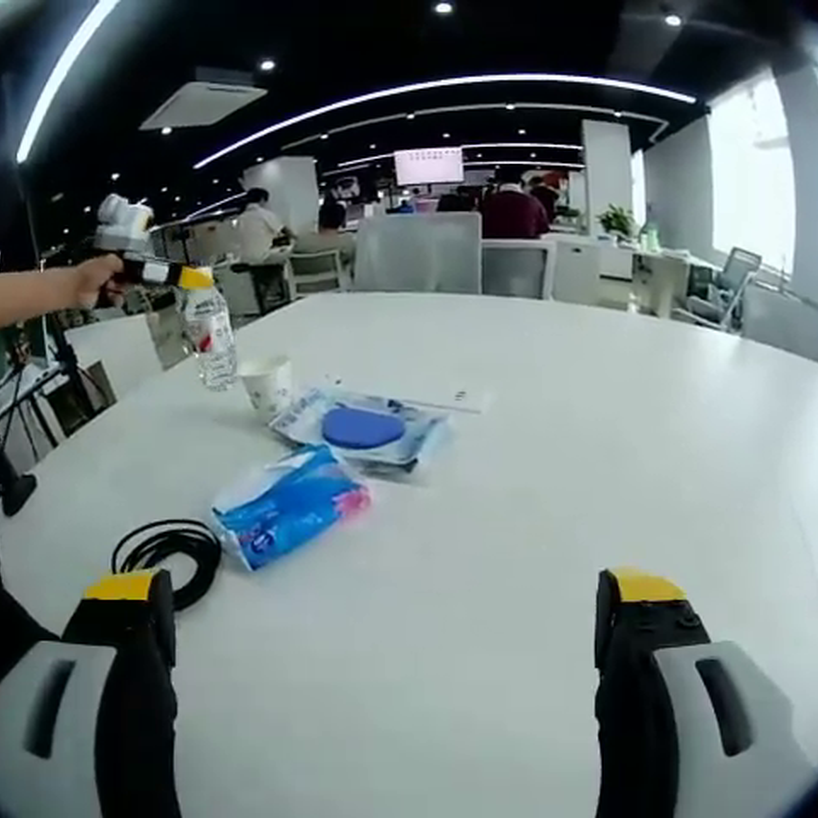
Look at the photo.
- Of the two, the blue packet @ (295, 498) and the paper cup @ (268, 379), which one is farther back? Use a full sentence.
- Between the paper cup @ (268, 379) and the blue packet @ (295, 498), the one that lies farther from the camera is the paper cup.
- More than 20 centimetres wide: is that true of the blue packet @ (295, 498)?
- no
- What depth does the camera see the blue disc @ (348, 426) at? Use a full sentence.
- From the viewpoint of this photo, the blue disc @ (348, 426) is 45.4 centimetres away.
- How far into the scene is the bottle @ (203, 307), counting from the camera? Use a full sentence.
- The z-distance from the camera to the bottle @ (203, 307) is 42.0 centimetres.
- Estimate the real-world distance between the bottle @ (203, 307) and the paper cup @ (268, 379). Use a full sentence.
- A string stretched from the bottle @ (203, 307) to the paper cup @ (268, 379) would measure 13.3 centimetres.
